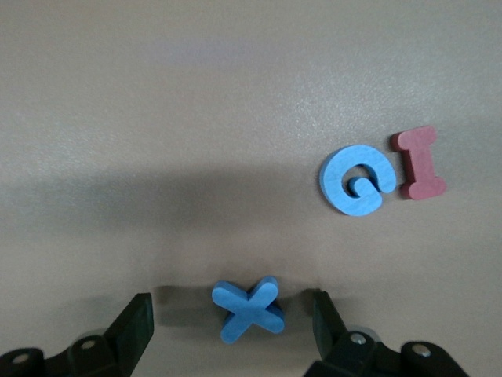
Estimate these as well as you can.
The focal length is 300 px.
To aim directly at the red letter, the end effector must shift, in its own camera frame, up.
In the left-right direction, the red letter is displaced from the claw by 8.7 centimeters right.
